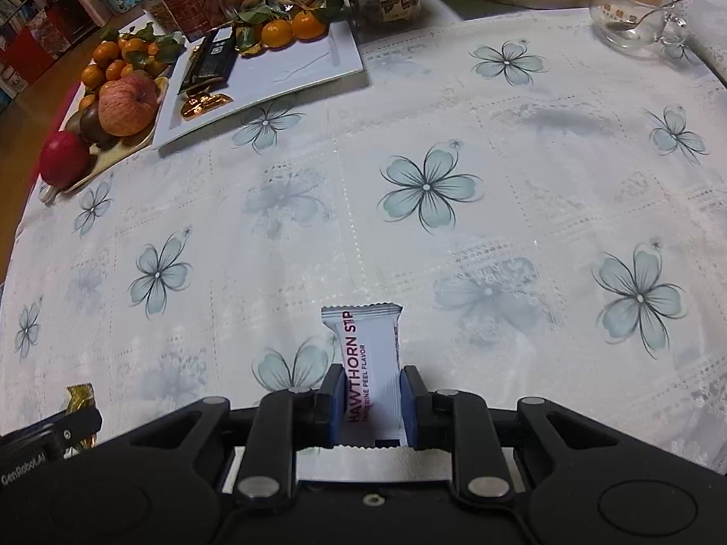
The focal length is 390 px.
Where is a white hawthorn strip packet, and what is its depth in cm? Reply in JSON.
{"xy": [368, 348], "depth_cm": 13.3}
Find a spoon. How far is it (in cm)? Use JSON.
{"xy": [623, 26], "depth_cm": 30.5}
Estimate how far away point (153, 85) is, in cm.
41.1
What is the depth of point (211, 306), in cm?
29.9
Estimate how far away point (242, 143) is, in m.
0.361
